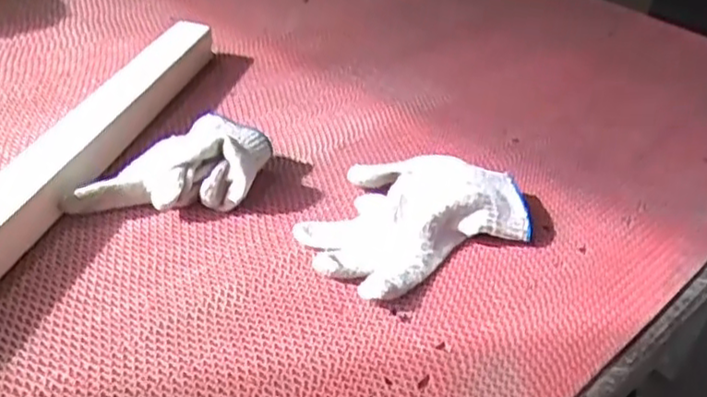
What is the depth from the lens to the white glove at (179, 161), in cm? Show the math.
Edges: (70, 214), (233, 120)
Real span parallel to the image plane ≈ 14.2 cm
Span in pixels = √((233 - 70)² + (214 - 120)²) = 188 px
Focal length ≈ 690 px
Depth = focal length · real span / span in pixels = 690 · 14.2 / 188 = 52.1 cm
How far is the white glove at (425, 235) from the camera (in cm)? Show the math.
Edges: (313, 264), (512, 178)
Real span parallel to the image plane ≈ 16.4 cm
Span in pixels = √((512 - 313)² + (264 - 178)²) = 217 px
Depth = focal length · real span / span in pixels = 690 · 16.4 / 217 = 52.1 cm
